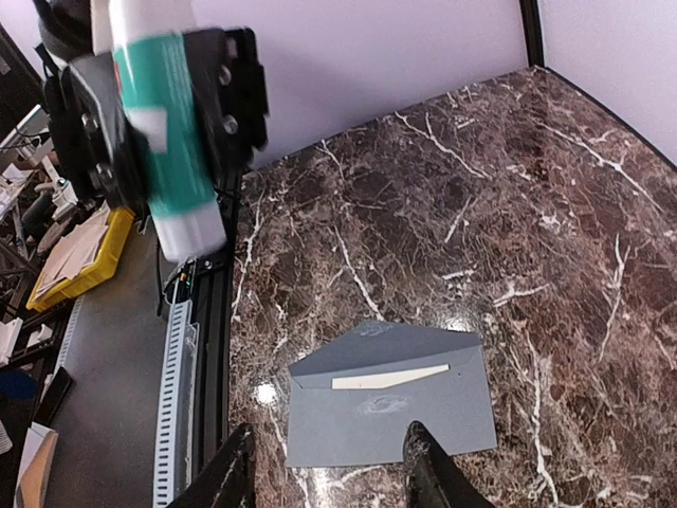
- How far does the hand need to go straight ahead to be even with the envelope? Answer in a sentence.
- The forward distance from the fingertips along the gripper's axis to the envelope is 8.6 inches.
- What left-right shift would put the TCP in line with the envelope? Answer in a sentence.
- The lateral offset of the envelope from the gripper fingertips is 2.3 inches right.
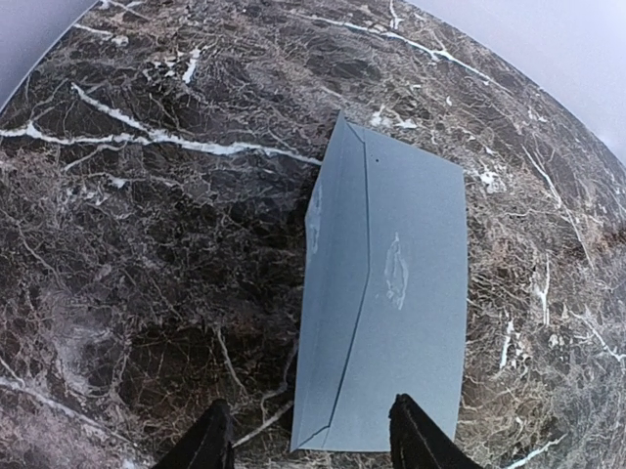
- How far does the hand need to go straight ahead to be even with the envelope at x=385, y=300? Answer in a sentence.
- The forward distance from the fingertips along the gripper's axis to the envelope at x=385, y=300 is 4.1 inches.
- What left-right shift would put the TCP in line with the envelope at x=385, y=300? Answer in a sentence.
- The lateral offset of the envelope at x=385, y=300 from the gripper fingertips is 1.8 inches right.
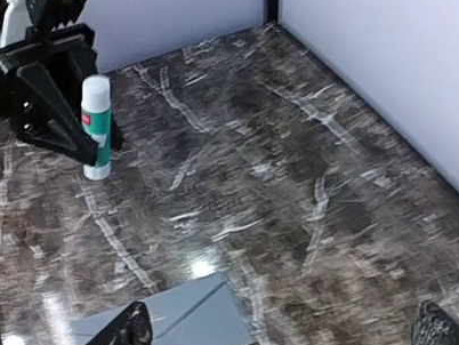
- How far does the hand need to go straight ahead to be even with the green glue stick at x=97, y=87? Answer in a sentence.
- The forward distance from the fingertips along the gripper's axis to the green glue stick is 5.8 inches.
- What left-right shift would put the TCP in line with the green glue stick? Answer in a sentence.
- The lateral offset of the green glue stick from the gripper fingertips is 4.5 inches left.
